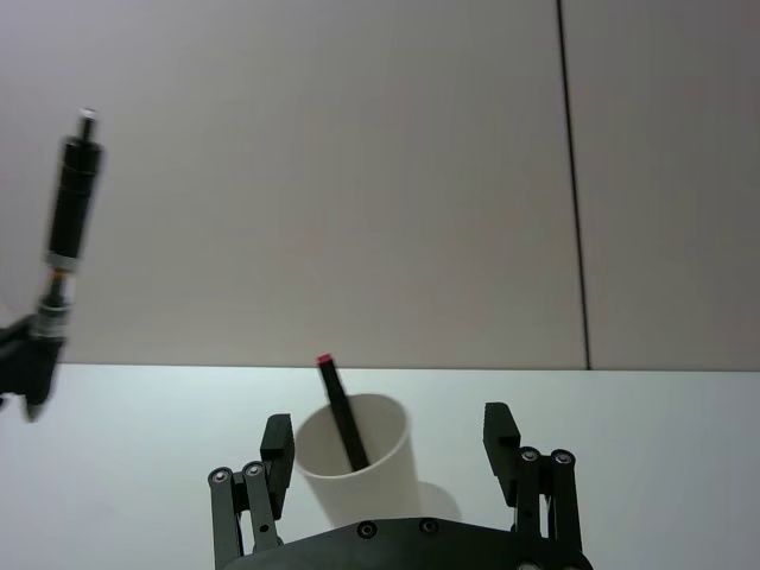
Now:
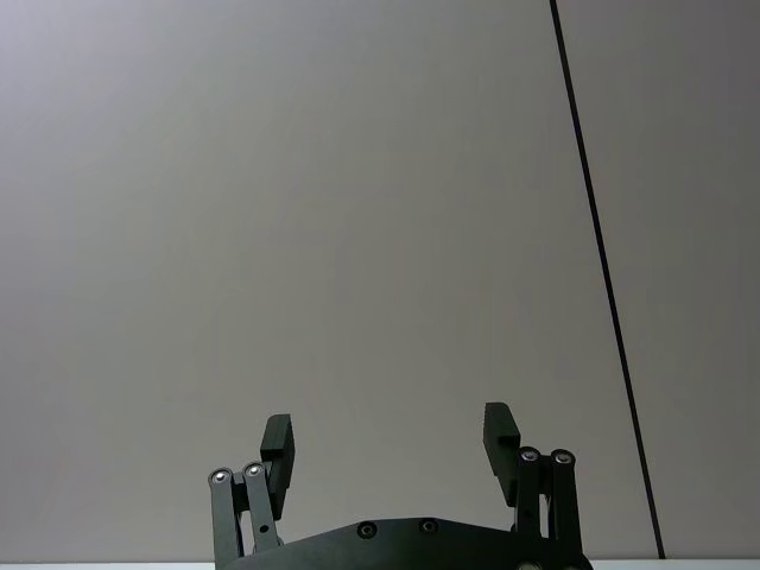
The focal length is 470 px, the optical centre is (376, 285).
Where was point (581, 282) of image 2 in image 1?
[545, 146]
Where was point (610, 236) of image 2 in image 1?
[574, 106]
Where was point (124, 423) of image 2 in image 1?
[171, 259]
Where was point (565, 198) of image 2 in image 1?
[538, 69]
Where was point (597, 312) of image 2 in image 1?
[557, 174]
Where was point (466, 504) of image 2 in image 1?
[442, 327]
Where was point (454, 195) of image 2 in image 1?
[442, 63]
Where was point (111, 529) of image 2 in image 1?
[169, 341]
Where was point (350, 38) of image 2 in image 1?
out of view
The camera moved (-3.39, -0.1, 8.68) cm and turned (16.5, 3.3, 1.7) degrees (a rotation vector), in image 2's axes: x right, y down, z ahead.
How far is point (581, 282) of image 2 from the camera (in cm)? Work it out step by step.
In image 1: (545, 146)
Lens distortion: small
With the camera's turn undone = (545, 146) rotated by (-16.5, -3.3, -1.7) degrees = (507, 282)
Parallax in x = 507 − 581 = -74 px
Pixels from centre = 507 − 376 = 131 px
Depth = (focal length × move right − pixels from centre × move ahead) / parallax = (470 × (-3.39) − 131 × 8.68) / (-74) = (-1593.3 − 1137.08) / (-74) = -2730.38 / (-74) = 36.9 cm
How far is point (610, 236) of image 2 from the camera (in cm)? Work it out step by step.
In image 1: (574, 106)
Lens distortion: small
With the camera's turn undone = (574, 106) rotated by (-16.5, -3.3, -1.7) degrees = (528, 247)
Parallax in x = 528 − 610 = -82 px
Pixels from centre = 528 − 376 = 152 px
Depth = (focal length × move right − pixels from centre × move ahead) / parallax = (470 × (-3.39) − 152 × 8.68) / (-82) = (-1593.3 − 1319.36) / (-82) = -2912.66 / (-82) = 35.5 cm
